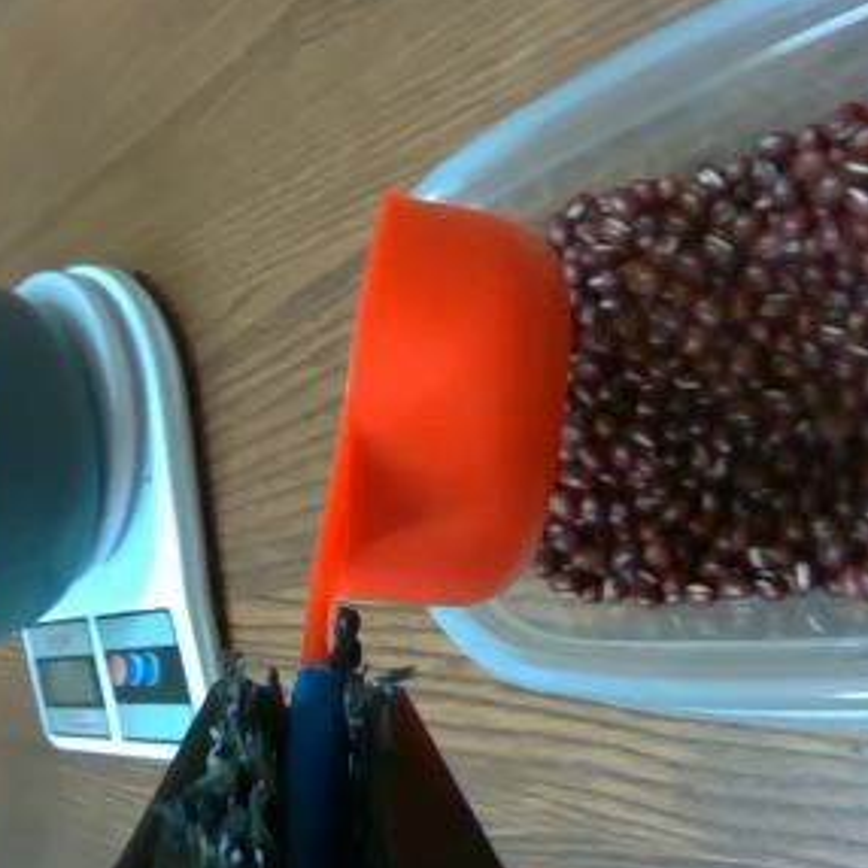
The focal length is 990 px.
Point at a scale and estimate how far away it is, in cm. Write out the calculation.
Pixel: (122, 641)
Edge pixels: (113, 271), (122, 753)
Size in pixels = √((122 - 113)² + (753 - 271)²) = 482 px
Actual size ≈ 21.2 cm
Distance = focal length × actual size / size in pixels = 990 × 21.2 / 482 = 43.5 cm
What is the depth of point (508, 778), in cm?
29.1
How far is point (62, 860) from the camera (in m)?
0.507
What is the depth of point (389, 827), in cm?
6.5
